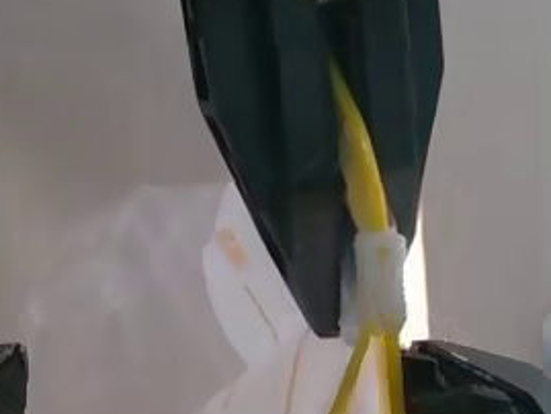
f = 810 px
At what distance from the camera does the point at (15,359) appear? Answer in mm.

97 mm

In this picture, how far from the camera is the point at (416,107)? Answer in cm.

12.6 cm

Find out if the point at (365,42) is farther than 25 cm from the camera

No

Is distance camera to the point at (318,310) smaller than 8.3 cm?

No

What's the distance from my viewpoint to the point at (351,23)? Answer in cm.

12.5 cm

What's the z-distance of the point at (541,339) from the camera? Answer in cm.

53.0 cm

